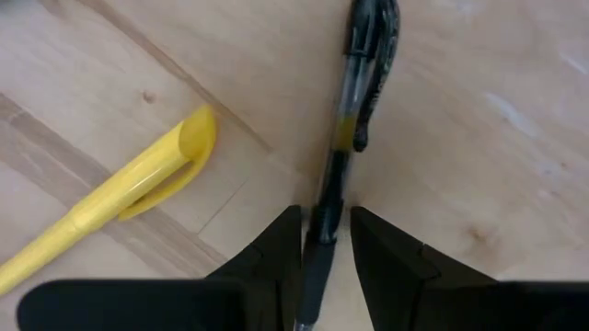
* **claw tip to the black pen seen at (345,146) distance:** 0.030m.
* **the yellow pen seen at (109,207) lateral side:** Left.
